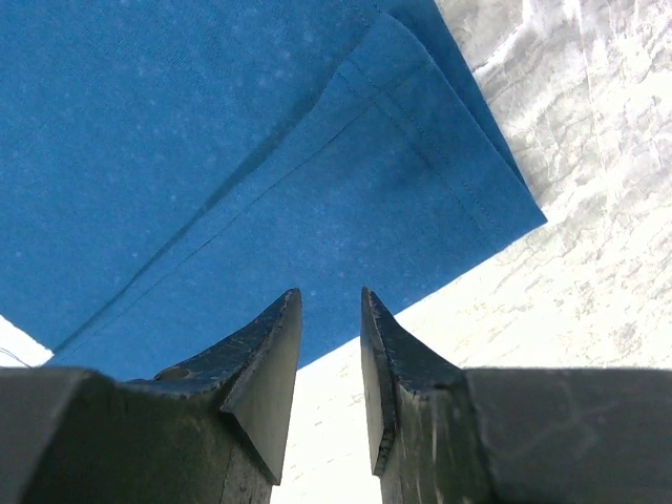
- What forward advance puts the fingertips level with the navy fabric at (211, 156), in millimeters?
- Still 68 mm.
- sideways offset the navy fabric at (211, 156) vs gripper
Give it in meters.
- About 0.055 m left.
